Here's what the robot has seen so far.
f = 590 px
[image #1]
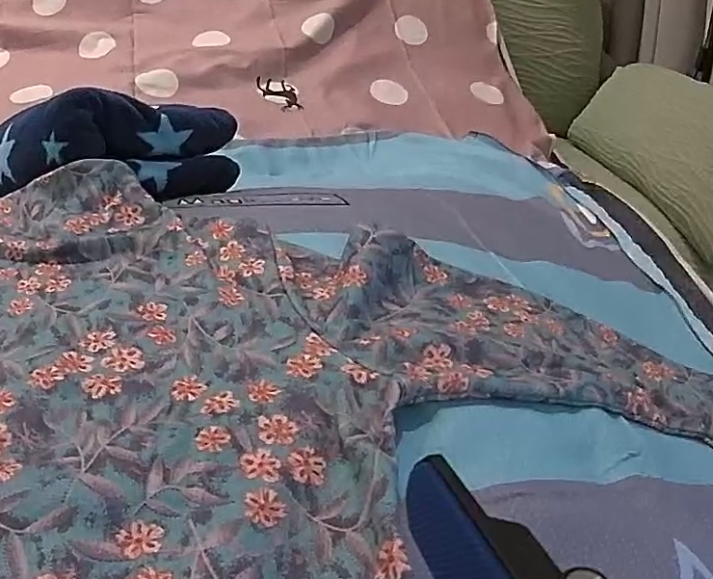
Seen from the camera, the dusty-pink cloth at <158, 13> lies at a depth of 99 centimetres.
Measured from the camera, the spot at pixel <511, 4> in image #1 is 118 centimetres away.
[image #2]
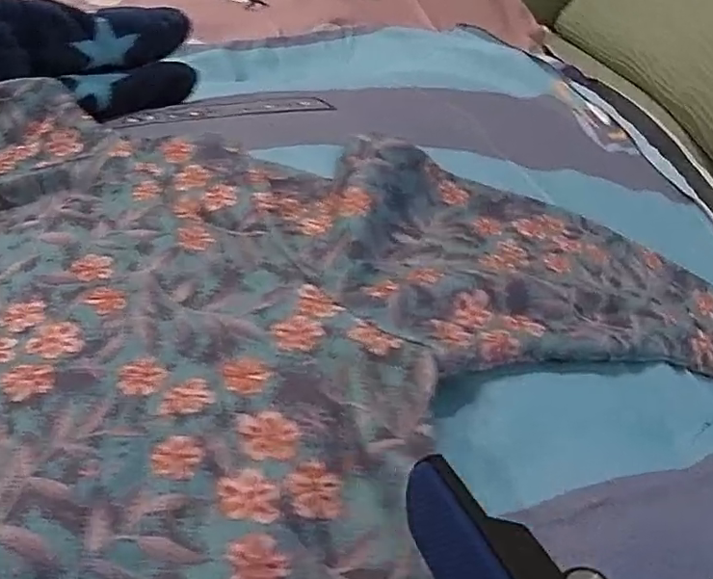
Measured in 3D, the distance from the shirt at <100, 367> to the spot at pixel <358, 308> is 10 centimetres.
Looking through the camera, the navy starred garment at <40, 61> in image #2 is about 35 centimetres away.
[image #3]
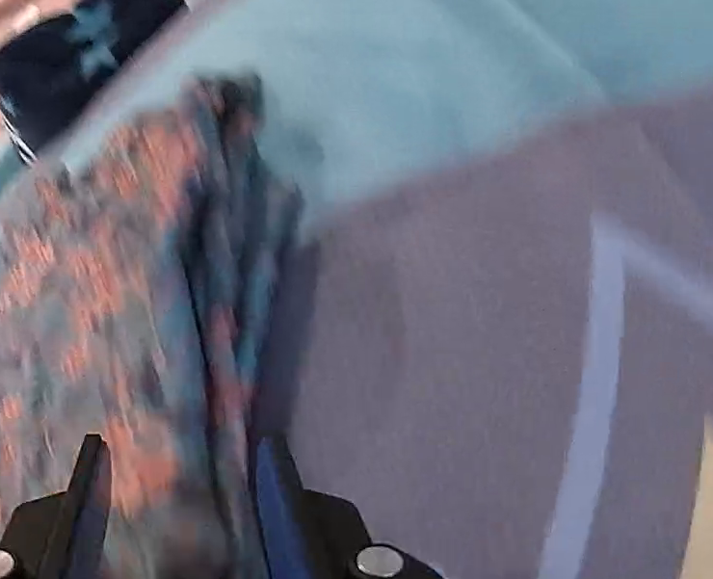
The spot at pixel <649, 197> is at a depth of 16 centimetres.
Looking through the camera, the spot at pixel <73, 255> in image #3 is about 28 centimetres away.
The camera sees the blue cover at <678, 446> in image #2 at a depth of 23 centimetres.
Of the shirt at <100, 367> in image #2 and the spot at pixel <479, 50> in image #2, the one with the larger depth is the spot at pixel <479, 50> in image #2.
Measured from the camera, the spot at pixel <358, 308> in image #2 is 24 centimetres away.
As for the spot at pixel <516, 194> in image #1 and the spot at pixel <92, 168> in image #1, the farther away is the spot at pixel <516, 194> in image #1.
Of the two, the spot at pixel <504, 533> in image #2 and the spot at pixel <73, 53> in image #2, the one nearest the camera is the spot at pixel <504, 533> in image #2.
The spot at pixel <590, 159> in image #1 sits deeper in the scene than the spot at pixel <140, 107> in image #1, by 69 centimetres.
